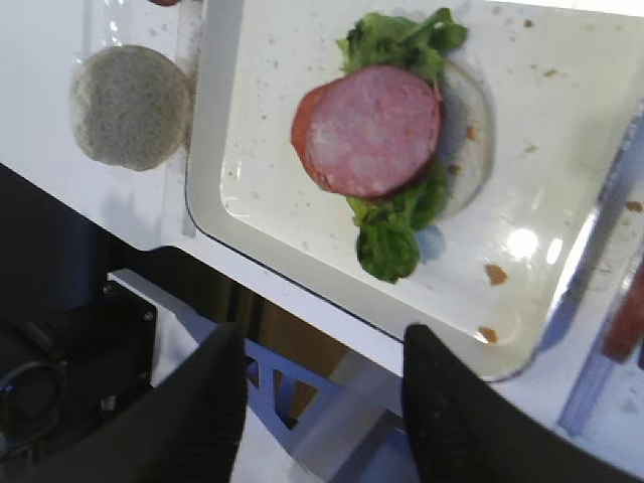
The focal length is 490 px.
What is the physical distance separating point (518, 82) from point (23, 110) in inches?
20.77

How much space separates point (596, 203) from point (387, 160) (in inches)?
3.40

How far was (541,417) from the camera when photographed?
0.252 metres

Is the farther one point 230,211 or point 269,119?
point 230,211

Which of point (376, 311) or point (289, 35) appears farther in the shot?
point (289, 35)

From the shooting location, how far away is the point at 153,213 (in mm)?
428

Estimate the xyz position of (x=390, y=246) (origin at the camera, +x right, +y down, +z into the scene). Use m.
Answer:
(0.033, 0.010, 0.248)

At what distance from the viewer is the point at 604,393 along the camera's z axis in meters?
0.232

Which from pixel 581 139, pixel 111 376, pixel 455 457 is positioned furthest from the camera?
pixel 111 376

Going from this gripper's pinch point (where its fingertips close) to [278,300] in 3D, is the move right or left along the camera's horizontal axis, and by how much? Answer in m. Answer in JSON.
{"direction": "left", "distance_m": 0.033}

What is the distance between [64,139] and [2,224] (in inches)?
12.83

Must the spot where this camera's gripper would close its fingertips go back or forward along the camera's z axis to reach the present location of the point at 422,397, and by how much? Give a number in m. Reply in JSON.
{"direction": "back", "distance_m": 0.024}

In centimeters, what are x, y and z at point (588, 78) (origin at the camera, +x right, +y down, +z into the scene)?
(11.1, -6.2, 21.0)

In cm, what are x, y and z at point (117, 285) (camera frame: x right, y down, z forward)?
(-22.0, 6.3, 52.3)

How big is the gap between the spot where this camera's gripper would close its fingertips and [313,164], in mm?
133

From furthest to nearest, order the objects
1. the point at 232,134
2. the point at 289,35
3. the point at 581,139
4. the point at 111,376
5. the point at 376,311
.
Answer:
1. the point at 111,376
2. the point at 232,134
3. the point at 289,35
4. the point at 376,311
5. the point at 581,139

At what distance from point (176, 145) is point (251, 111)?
2.78 inches

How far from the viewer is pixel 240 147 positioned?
345mm

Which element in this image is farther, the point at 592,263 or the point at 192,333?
the point at 192,333

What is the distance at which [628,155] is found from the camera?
0.208 meters

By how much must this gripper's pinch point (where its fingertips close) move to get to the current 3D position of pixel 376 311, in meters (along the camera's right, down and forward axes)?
(0.030, 0.024, 0.158)

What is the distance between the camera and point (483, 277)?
254mm

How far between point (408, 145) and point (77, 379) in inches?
14.88

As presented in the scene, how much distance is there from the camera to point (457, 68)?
0.235 meters

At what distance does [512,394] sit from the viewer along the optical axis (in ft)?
0.851

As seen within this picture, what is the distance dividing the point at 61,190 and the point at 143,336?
17.9 cm

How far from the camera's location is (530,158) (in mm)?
229
